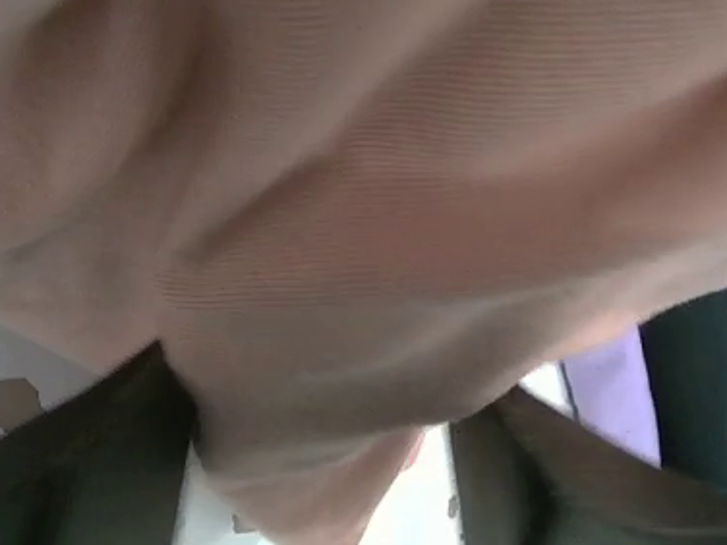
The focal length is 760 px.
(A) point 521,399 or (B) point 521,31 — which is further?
(A) point 521,399

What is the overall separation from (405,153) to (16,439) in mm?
59

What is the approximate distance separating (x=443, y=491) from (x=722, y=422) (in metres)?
0.163

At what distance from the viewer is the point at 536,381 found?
13.50 inches

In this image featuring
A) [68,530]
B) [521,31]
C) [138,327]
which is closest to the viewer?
[521,31]

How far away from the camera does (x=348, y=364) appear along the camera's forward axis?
90 millimetres

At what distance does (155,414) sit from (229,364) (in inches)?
1.12

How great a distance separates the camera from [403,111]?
0.069 meters

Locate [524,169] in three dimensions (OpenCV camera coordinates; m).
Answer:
(0.015, -0.010, 0.072)

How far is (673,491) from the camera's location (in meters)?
0.077

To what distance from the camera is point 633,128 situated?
6.9 centimetres

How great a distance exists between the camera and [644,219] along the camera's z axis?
7.2 cm

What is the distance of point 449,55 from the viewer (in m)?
0.065

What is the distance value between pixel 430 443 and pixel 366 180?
22.4 centimetres

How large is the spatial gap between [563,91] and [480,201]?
14 millimetres

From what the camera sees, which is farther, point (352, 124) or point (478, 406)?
point (478, 406)

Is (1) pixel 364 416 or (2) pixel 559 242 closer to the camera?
(2) pixel 559 242

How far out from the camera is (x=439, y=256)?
0.247 ft

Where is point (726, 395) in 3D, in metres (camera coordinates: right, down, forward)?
(0.176, 0.059, 0.368)

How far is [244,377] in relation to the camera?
0.097m

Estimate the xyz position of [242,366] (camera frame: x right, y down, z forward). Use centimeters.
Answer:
(-1.5, 1.1, 9.4)

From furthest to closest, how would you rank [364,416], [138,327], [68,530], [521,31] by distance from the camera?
[138,327]
[364,416]
[68,530]
[521,31]

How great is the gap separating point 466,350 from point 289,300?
0.075 feet
